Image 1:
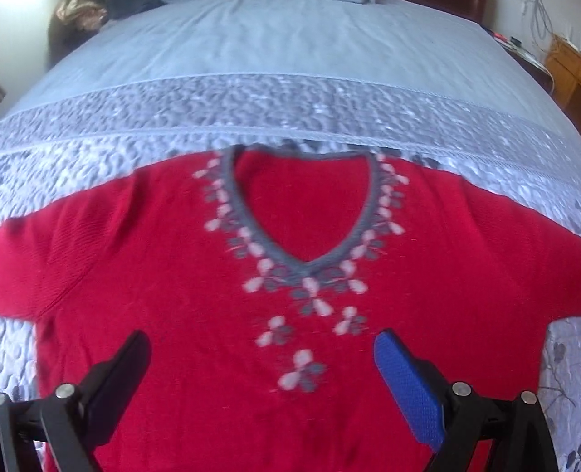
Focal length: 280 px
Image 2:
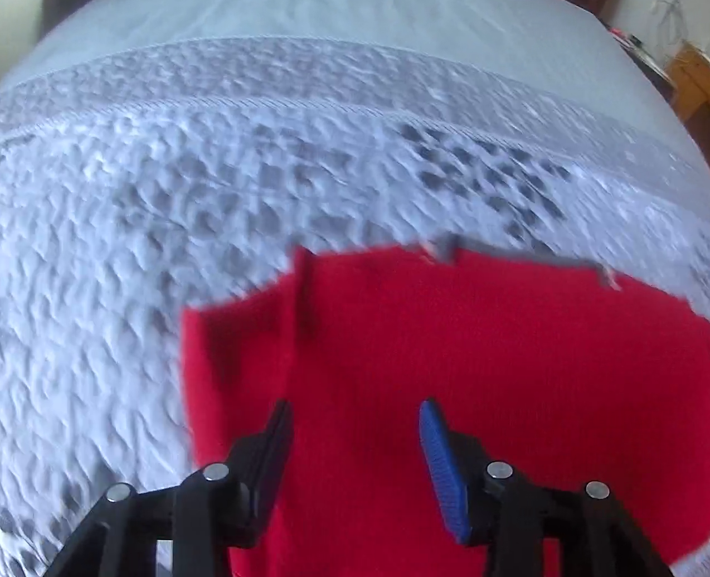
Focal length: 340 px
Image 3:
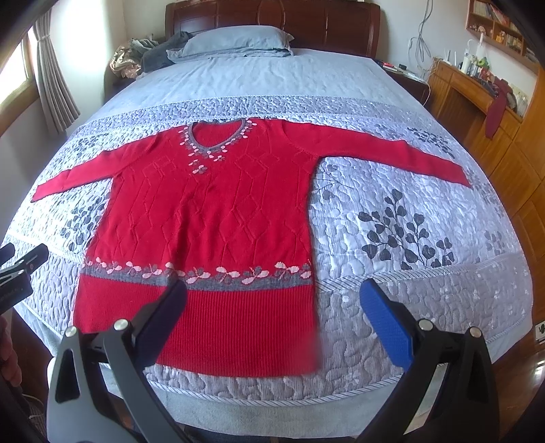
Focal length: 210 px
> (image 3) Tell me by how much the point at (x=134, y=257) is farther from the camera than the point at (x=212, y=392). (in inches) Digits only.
3.7
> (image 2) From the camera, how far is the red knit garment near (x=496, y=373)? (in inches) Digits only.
8.0
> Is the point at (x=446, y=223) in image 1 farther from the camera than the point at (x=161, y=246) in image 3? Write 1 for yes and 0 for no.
0
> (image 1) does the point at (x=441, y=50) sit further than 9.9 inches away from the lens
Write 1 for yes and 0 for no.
1
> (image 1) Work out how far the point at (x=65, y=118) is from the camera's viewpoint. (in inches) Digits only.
13.5
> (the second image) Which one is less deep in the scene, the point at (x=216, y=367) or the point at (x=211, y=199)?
point at (x=216, y=367)
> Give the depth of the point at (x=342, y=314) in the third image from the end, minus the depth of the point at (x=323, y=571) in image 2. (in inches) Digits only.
2.6
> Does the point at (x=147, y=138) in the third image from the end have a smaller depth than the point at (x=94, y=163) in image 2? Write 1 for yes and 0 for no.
0
